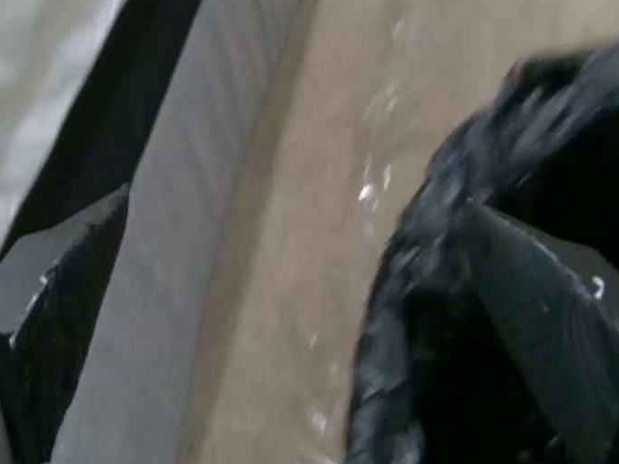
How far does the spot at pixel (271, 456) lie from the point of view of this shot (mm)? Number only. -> 459
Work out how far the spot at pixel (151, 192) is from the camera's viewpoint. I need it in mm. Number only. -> 415
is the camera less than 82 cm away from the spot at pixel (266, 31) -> Yep
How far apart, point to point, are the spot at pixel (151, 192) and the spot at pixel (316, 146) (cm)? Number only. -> 24.2
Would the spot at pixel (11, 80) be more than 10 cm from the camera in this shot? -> Yep
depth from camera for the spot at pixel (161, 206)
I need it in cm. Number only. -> 43.3
